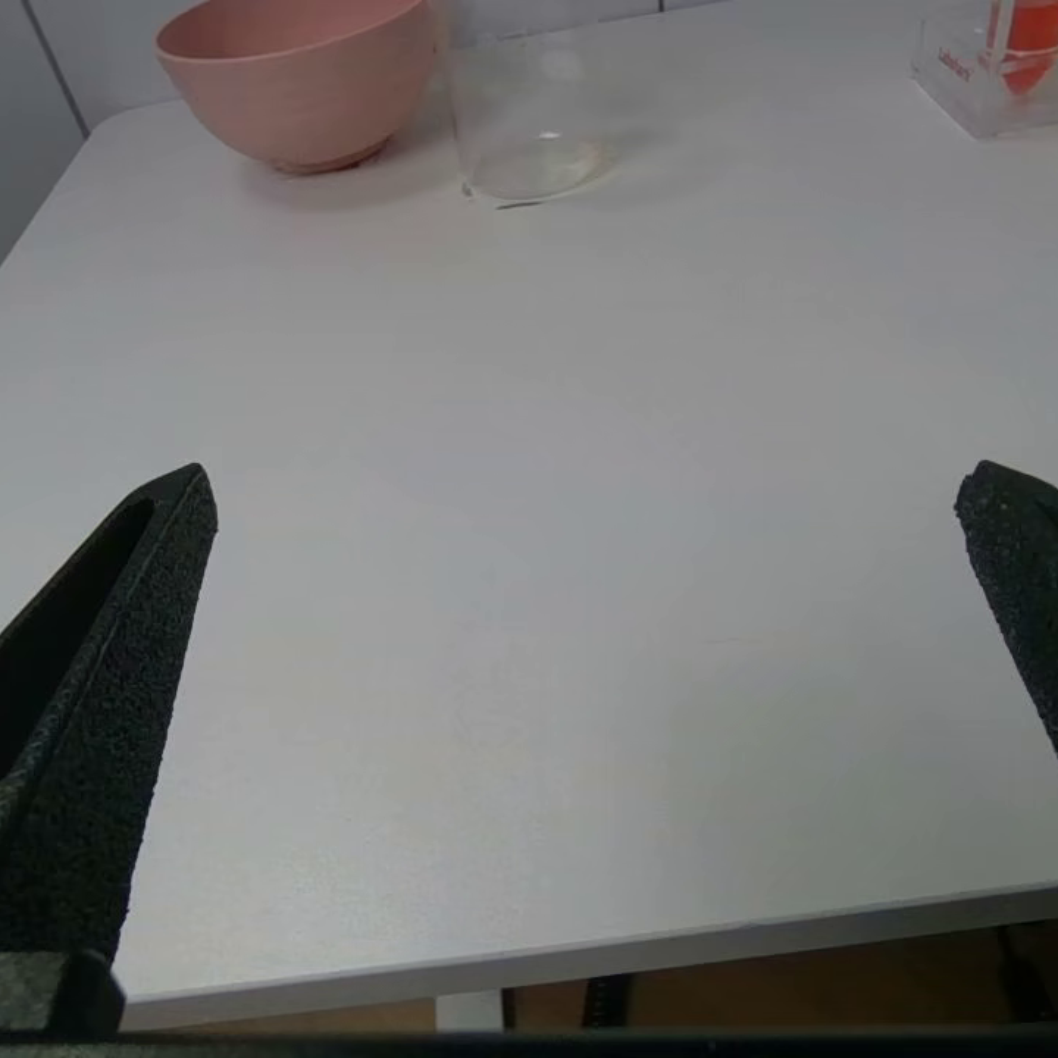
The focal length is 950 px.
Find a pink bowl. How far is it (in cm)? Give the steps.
Position in the image: (296, 71)
Edge pixels: (177, 86), (425, 86)
Apparent size = 425 - 177 = 248 px
Real size ≈ 12.4 cm
Depth = focal length · real size / apparent size = 950 · 12.4 / 248 = 47.5 cm
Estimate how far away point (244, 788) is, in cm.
25.2
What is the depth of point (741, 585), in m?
0.273
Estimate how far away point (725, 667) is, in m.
0.255
